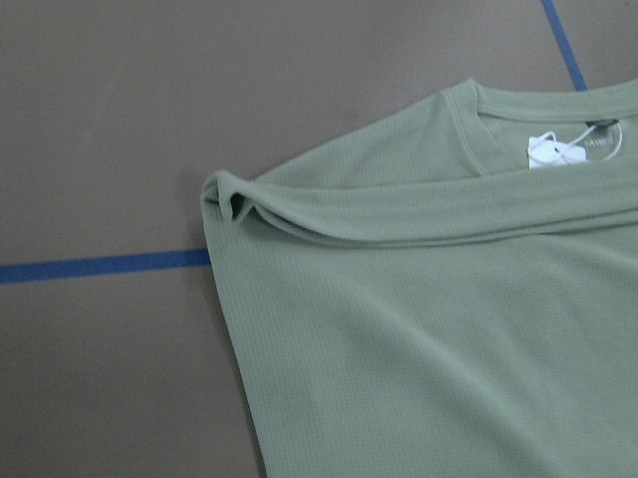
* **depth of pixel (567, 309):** 0.27 m
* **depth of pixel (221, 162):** 0.27 m
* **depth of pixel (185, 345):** 0.24 m
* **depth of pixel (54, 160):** 0.26 m
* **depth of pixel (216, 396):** 0.23 m
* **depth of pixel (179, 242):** 0.25 m
